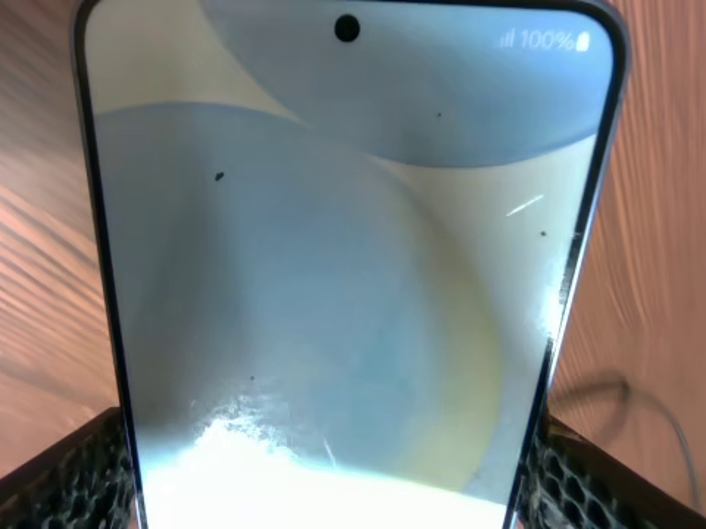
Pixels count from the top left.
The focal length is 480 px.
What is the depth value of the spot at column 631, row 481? About 6.7 cm
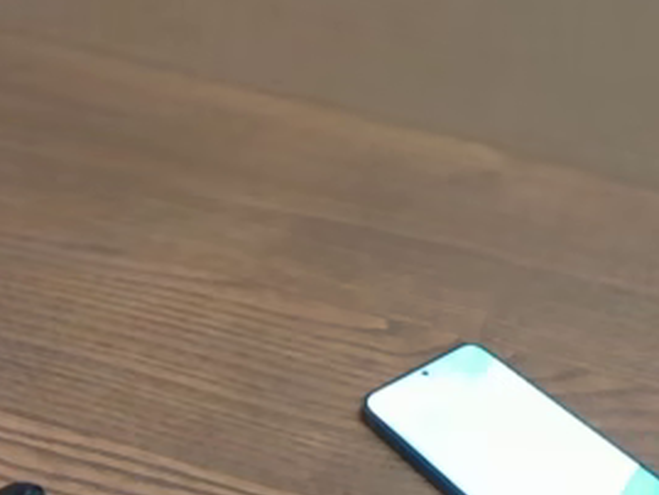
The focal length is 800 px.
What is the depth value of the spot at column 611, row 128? About 57.9 cm
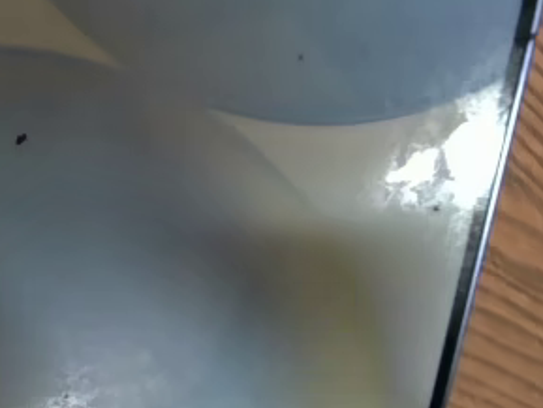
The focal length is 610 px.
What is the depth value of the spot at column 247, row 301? About 7.4 cm
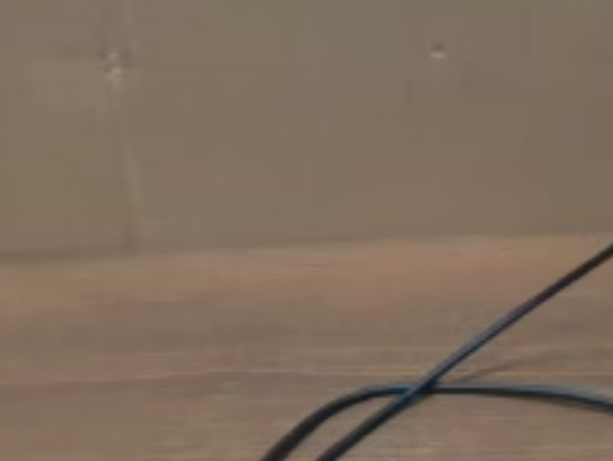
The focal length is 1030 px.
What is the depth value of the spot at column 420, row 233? About 64.1 cm
